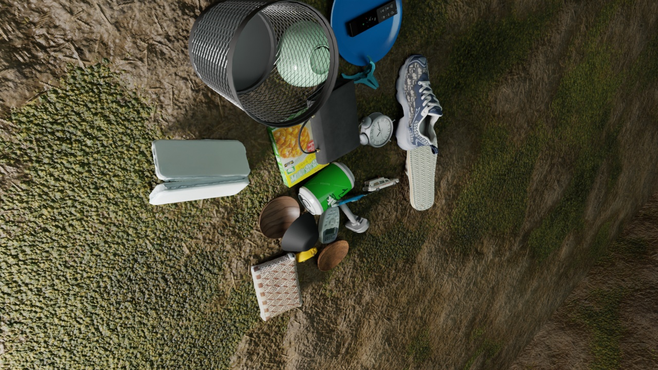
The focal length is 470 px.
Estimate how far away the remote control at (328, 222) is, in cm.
132.8
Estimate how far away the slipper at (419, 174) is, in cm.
145.2
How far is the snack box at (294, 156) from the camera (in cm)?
116.8
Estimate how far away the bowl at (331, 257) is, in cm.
137.8
